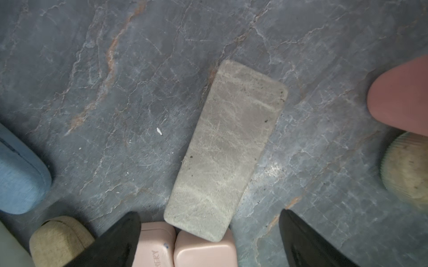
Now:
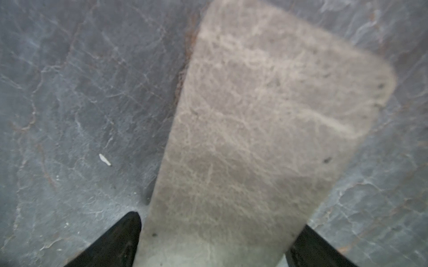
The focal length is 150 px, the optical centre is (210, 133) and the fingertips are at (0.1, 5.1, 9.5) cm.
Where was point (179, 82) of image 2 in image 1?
[203, 92]
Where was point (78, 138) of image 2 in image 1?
[147, 118]
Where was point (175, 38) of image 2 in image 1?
[203, 72]
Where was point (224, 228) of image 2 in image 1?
[224, 154]
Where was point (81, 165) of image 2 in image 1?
[145, 134]
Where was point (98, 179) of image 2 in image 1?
[153, 143]
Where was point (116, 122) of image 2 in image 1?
[169, 110]
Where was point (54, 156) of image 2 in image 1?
[132, 128]
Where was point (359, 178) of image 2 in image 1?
[298, 148]
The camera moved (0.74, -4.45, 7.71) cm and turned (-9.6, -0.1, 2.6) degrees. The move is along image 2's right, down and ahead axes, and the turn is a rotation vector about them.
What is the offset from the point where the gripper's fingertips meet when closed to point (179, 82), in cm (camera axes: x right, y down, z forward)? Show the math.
Same point in image 1: (203, 92)
Lens distortion: small
Corrected for the turn = (203, 92) rotated by (9.6, 0.1, -2.6) degrees = (200, 64)
Disparity in x = 200 - 179 = 21 px
Pixels from centre = 200 - 210 = -10 px
Depth = (focal length * move right - pixels from centre * move ahead) / disparity = (150 * 0.74 - (-10) * 7.71) / 21 = (111 - (-77.1)) / 21 = 188.1 / 21 = 9.0 cm
Right of the camera ≈ -1.8 cm
Down from the camera ≈ -2.8 cm
Offset = (right, down, depth) - fingertips = (-1.8, -2.8, 9.0) - (0.1, 5.1, 9.5) = (-1.9, -7.9, -0.5) cm
Between the fingers? no
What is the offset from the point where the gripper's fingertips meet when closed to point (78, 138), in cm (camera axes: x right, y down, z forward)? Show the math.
Same point in image 1: (147, 118)
Lens distortion: small
Corrected for the turn = (147, 118) rotated by (9.6, 0.1, -2.6) degrees = (144, 95)
Disparity in x = 144 - 78 = 66 px
Pixels from centre = 144 - 210 = -66 px
Depth = (focal length * move right - pixels from centre * move ahead) / disparity = (150 * 0.74 - (-66) * 7.71) / 66 = (111 - (-508.86)) / 66 = 619.86 / 66 = 9.4 cm
Right of the camera = (x - centre x) * depth / focal length = (78 - 210) * 9.4 / 150 = -8.3 cm
Down from the camera = (y - centre y) * depth / focal length = (138 - 133) * 9.4 / 150 = 0.3 cm
Offset = (right, down, depth) - fingertips = (-8.3, 0.3, 9.4) - (0.1, 5.1, 9.5) = (-8.4, -4.8, -0.1) cm
Between the fingers? no
